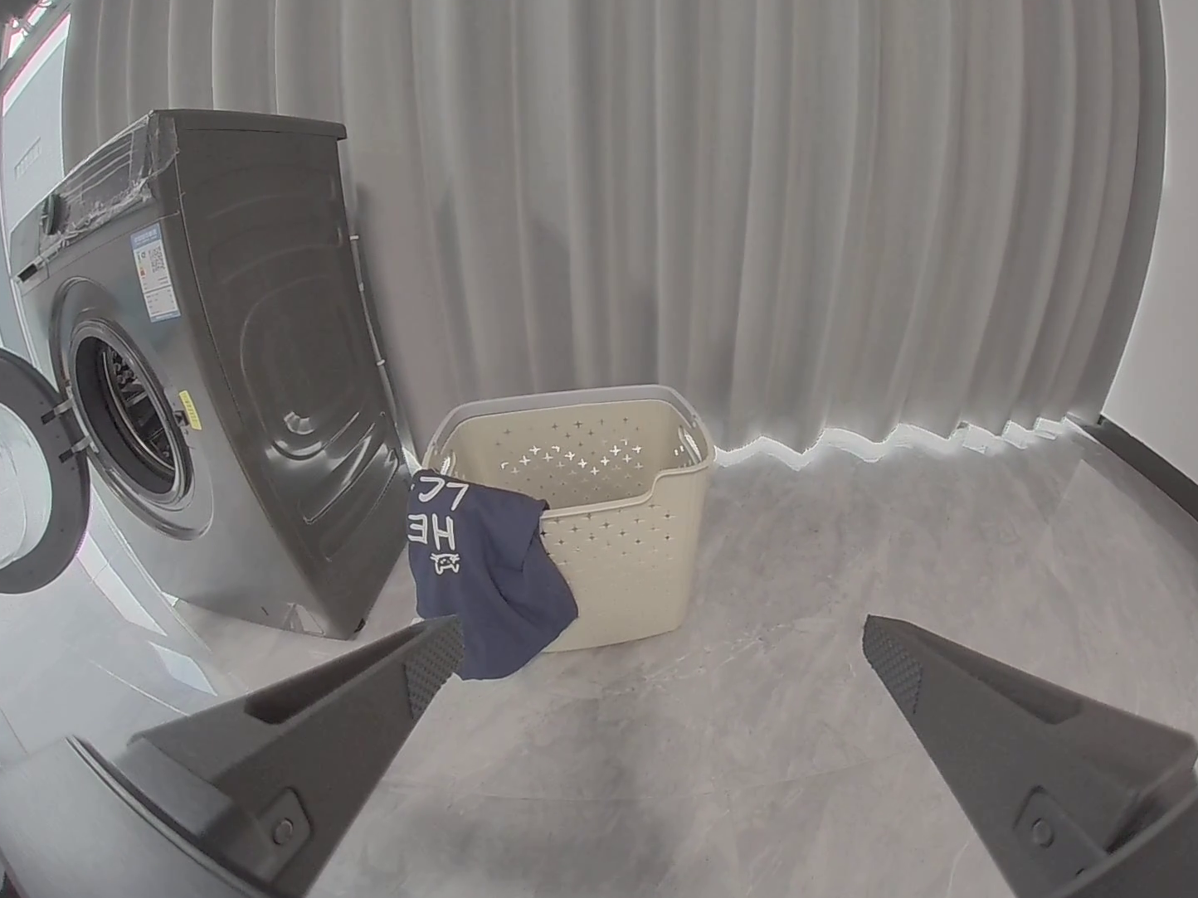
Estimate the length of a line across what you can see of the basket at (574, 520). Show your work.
Real size ≈ 41.6 cm
Endpoints: (561, 393), (587, 647)
Size in pixels = √((587 - 561)² + (647 - 393)²) = 255 px
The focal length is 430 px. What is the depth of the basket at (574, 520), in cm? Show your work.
Depth = focal length · real size / size in pixels = 430 · 41.6 / 255 = 70.1 cm
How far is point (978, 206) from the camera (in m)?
0.86
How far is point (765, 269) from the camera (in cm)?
91.4
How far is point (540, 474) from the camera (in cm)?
74.7
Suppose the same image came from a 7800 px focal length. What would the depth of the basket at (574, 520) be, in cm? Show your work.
Depth = focal length · real size / size in pixels = 7800 · 41.6 / 255 = 1272.5 cm
